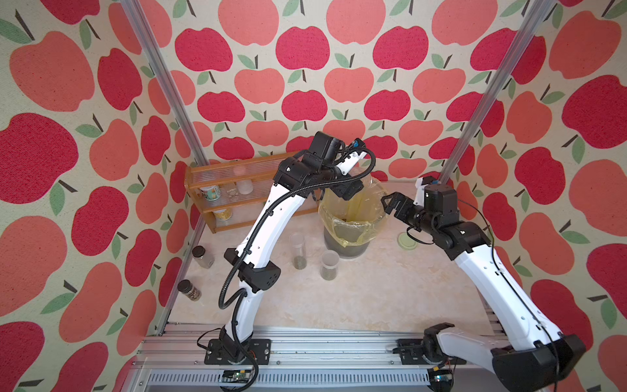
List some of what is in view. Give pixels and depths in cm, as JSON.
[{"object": "short clear jar with beans", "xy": [329, 265], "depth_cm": 82.7}, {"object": "yellow can on shelf", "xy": [222, 217], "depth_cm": 104.4}, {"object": "white printed cup on shelf", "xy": [211, 193], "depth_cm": 93.0}, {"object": "white bottle on shelf", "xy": [244, 185], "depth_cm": 96.7}]
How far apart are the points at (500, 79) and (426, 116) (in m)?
0.253
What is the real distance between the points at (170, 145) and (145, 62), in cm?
27.5
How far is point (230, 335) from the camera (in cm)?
63.9
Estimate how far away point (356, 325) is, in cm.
80.6
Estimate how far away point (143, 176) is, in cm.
76.5
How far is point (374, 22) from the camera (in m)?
0.776
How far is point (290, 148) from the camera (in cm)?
111.7
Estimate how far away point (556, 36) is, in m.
0.675
